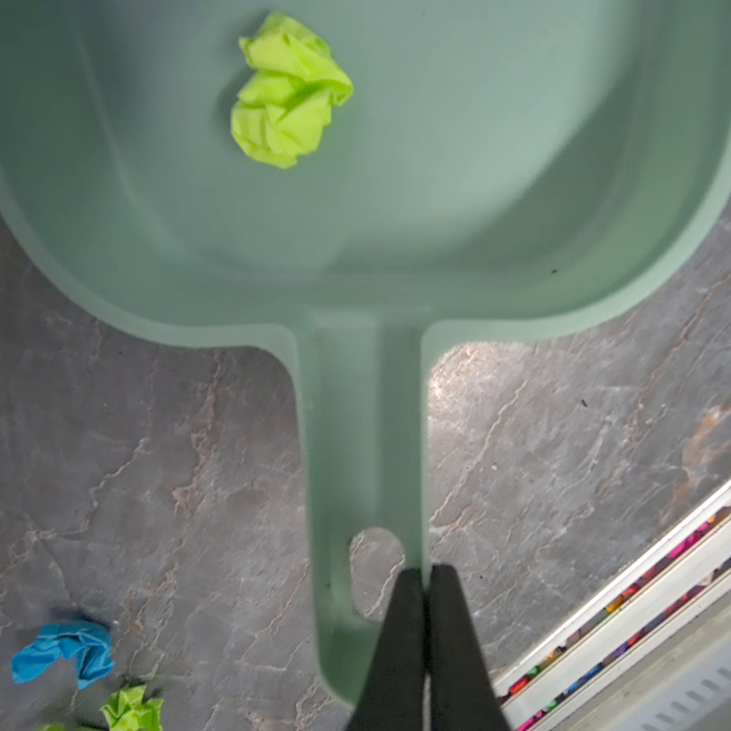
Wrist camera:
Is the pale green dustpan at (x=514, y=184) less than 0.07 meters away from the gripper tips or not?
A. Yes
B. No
B
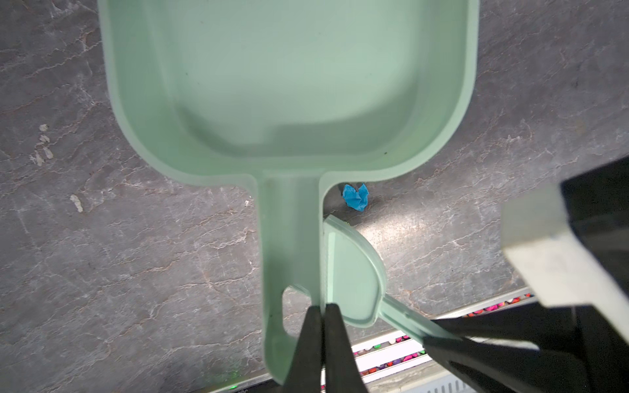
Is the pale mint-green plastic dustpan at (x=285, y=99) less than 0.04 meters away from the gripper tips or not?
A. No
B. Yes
A
